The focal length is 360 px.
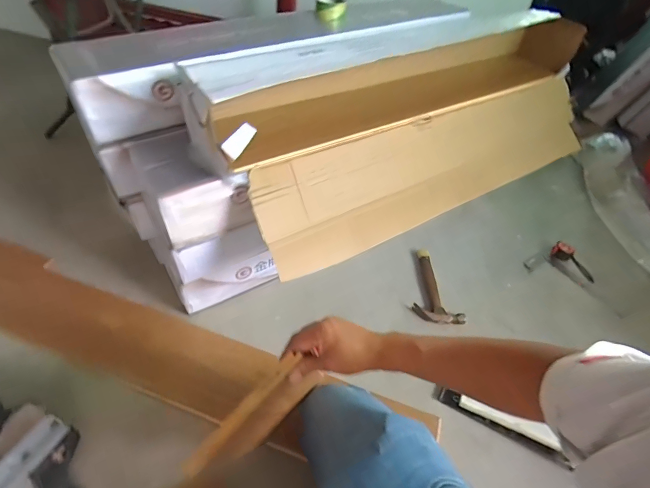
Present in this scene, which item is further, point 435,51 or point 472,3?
point 472,3

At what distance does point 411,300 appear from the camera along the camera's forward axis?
110.0 cm

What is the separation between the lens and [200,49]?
39.84 inches

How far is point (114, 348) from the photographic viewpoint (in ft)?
2.952

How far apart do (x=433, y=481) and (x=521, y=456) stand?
0.388 metres

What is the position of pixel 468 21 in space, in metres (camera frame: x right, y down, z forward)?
(0.446, -0.691, 1.141)

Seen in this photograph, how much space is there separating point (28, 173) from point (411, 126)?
1549mm

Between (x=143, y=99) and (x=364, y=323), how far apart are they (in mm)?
793

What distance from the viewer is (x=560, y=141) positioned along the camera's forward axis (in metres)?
1.235

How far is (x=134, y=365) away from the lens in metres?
0.904

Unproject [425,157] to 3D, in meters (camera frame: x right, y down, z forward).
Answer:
(0.285, -0.246, 1.036)

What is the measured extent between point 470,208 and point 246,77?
871 mm

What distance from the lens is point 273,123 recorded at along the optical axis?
1072mm

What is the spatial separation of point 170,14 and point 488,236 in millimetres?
1621

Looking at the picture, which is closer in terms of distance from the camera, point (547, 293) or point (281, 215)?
point (281, 215)

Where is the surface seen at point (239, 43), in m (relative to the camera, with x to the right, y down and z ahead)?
(-0.244, -0.574, 1.046)

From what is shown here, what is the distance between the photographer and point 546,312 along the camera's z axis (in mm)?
1144

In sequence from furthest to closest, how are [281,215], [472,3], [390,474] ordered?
[472,3]
[281,215]
[390,474]

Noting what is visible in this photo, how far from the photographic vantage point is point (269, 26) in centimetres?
105.0

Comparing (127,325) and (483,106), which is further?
(483,106)

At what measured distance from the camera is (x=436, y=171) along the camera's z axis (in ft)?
3.521

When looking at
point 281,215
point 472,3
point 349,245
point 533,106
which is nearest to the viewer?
point 281,215

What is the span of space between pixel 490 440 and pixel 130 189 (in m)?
1.042
